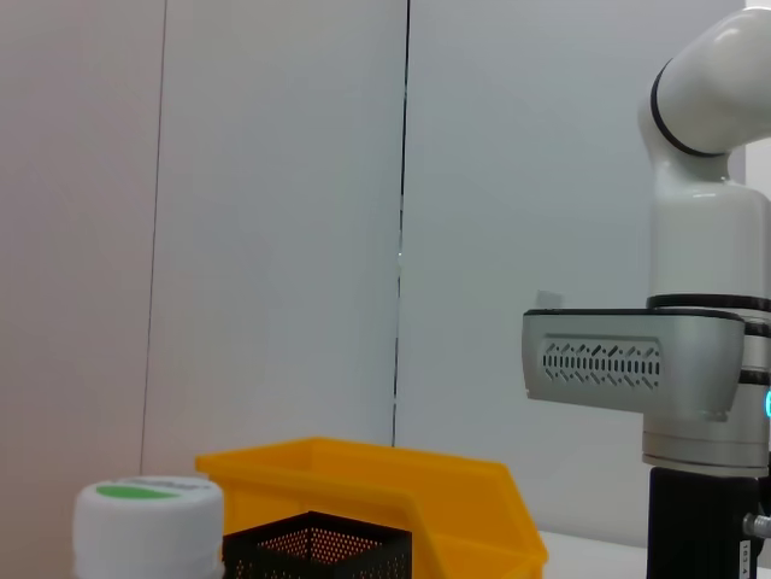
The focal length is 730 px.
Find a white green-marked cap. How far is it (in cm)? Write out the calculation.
Position in the image: (142, 527)
Opposite edges: (74, 527), (222, 527)
Size in the image = 222 − 74 = 148 px
Actual size ≈ 3.1 cm
Depth = focal length × actual size / size in the image = 730 × 3.1 / 148 = 15.3 cm
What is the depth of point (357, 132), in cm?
88.3
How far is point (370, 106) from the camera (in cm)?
90.6
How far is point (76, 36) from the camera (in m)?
0.561
